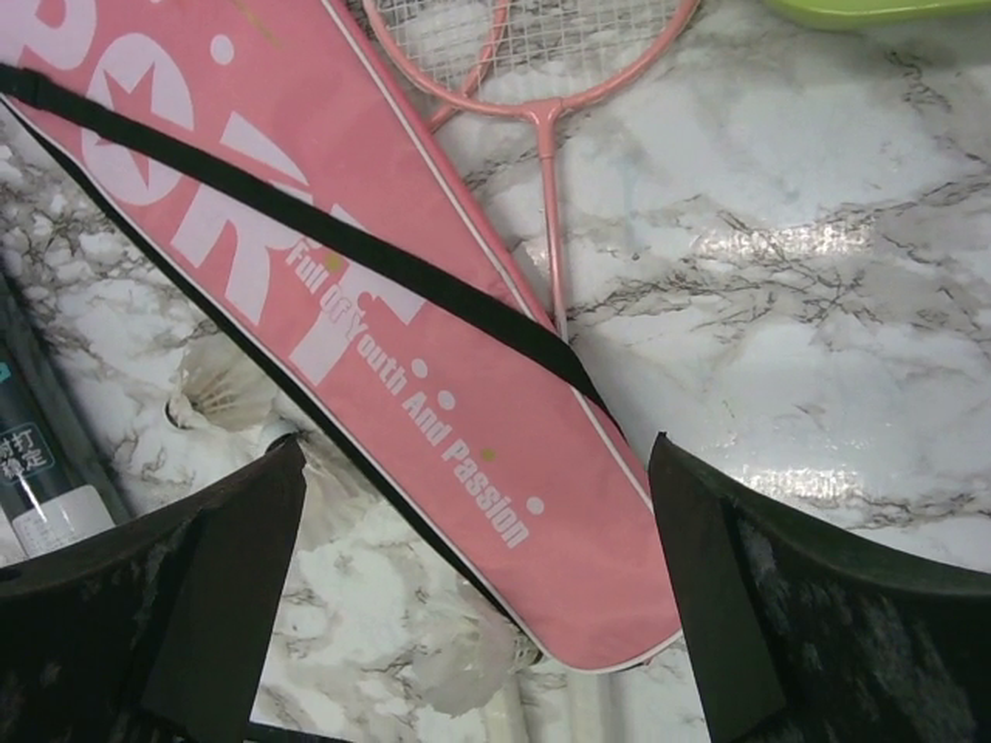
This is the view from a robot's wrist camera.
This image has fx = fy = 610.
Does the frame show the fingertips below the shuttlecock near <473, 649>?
No.

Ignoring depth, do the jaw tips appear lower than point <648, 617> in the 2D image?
No.

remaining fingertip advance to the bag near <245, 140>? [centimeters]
26.6 cm.

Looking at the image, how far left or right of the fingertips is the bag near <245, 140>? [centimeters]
14.7 cm left.

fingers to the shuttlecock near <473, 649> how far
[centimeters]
23.4 cm.

